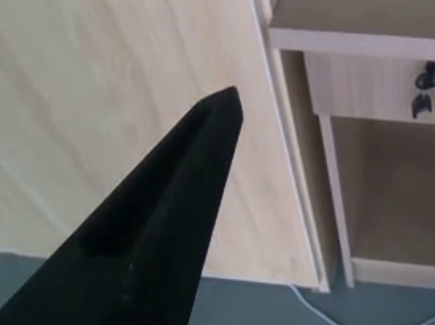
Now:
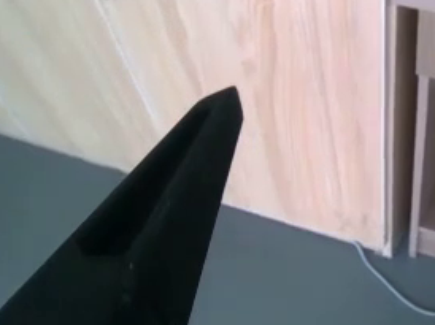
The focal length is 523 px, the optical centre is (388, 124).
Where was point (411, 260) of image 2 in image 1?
[351, 291]
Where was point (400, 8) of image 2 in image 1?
[284, 52]
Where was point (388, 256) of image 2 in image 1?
[326, 291]
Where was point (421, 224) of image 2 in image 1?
[353, 255]
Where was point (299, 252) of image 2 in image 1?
[231, 306]
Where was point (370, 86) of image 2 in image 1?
[268, 133]
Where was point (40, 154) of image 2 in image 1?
out of view
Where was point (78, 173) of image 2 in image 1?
out of view
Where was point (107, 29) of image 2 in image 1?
out of view
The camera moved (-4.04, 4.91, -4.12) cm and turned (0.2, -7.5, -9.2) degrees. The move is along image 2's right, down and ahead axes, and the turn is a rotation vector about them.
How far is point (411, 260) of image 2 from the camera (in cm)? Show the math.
Match in image 1: (351, 291)
Lens distortion: small
Without the rotation = (351, 291) rotated by (-0.2, 7.5, 9.2) degrees = (393, 290)
Parallax in y = 290 - 260 = 30 px
Pixels from centre = 290 - 124 = 166 px
Depth = (focal length * move down - pixels from centre * move ahead) / parallax = (523 * 4.91 - 166 * (-4.12)) / 30 = (2567.93 - (-683.92)) / 30 = 3251.85 / 30 = 108.4 cm
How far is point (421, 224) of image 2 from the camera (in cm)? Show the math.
Match in image 1: (353, 255)
Lens distortion: small
Without the rotation = (353, 255) rotated by (-0.2, 7.5, 9.2) degrees = (401, 255)
Parallax in y = 255 - 224 = 31 px
Pixels from centre = 255 - 124 = 131 px
Depth = (focal length * move down - pixels from centre * move ahead) / parallax = (523 * 4.91 - 131 * (-4.12)) / 31 = (2567.93 - (-539.72)) / 31 = 3107.65 / 31 = 100.2 cm
